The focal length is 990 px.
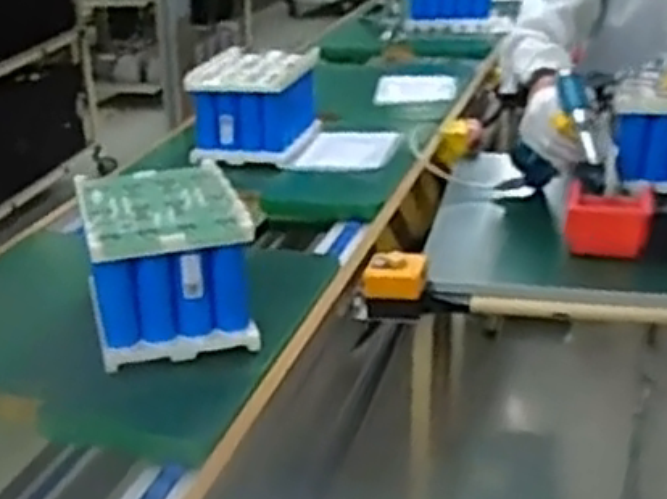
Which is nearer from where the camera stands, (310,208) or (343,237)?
(343,237)

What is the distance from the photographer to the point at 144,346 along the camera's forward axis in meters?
1.054

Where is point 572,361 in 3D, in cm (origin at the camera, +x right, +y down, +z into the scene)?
(40.9, 19.8, 178.1)

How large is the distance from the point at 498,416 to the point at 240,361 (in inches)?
33.00

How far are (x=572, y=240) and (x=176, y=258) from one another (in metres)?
0.624

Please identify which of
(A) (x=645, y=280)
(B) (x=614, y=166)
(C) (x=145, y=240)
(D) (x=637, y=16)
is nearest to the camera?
(C) (x=145, y=240)

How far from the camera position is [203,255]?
1.061m

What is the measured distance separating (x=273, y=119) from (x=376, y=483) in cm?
62.6

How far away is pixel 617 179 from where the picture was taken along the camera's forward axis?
1.641 m

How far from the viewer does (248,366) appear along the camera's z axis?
3.557 ft

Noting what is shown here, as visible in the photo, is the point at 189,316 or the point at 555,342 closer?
the point at 189,316

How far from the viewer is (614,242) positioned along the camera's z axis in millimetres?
1410

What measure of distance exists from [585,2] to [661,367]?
62.7 cm

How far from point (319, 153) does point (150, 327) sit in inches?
29.78

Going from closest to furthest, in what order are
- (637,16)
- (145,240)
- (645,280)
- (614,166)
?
(145,240), (645,280), (614,166), (637,16)

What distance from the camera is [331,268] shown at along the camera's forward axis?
1327mm

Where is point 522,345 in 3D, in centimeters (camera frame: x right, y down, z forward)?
(33.9, 17.9, 186.0)

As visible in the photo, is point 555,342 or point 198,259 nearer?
point 198,259

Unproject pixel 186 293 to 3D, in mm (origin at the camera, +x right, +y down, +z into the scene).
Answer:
(-159, 48, 1057)

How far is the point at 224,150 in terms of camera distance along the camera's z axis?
1.704m

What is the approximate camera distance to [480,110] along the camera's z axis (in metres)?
2.316

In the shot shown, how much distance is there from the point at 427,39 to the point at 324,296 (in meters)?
1.579

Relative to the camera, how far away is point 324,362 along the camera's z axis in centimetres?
123.4
